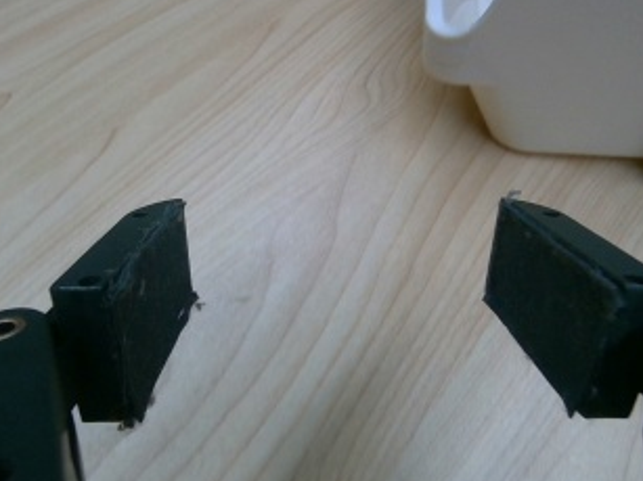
- Identify whichever of the spot at pixel [371, 155] and the spot at pixel [214, 362] lies farther from the camera.
a. the spot at pixel [371, 155] b. the spot at pixel [214, 362]
- a.
- How far is the spot at pixel [3, 136] from where the picture was taken?
a. 212 millimeters b. 398 millimeters
- a.
- Identify whichever of the spot at pixel [612, 285] and the spot at pixel [267, 168] lies farther from the camera.
a. the spot at pixel [612, 285] b. the spot at pixel [267, 168]
- b.
